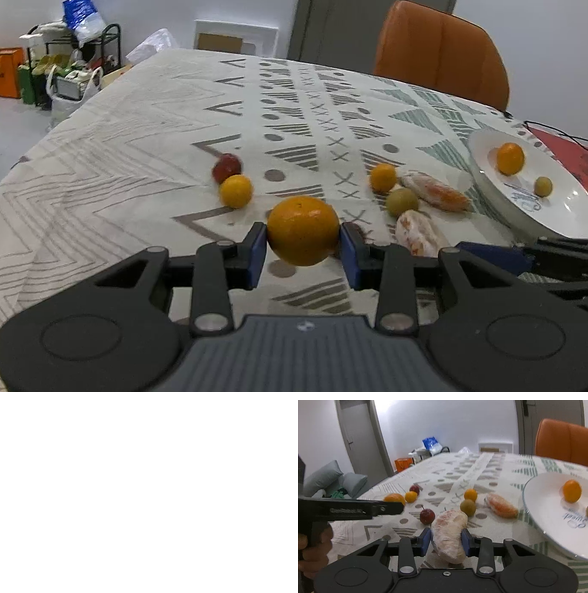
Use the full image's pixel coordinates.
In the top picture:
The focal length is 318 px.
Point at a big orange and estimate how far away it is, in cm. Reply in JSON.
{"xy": [304, 230], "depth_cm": 13.7}
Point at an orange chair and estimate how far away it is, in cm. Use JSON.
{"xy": [440, 53], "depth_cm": 80.8}
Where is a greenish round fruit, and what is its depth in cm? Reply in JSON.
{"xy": [543, 186], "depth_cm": 30.6}
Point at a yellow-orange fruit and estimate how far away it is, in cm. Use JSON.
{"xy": [236, 190], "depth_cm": 21.6}
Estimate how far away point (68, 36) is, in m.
1.317
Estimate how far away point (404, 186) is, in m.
0.288
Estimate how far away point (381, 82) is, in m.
0.533
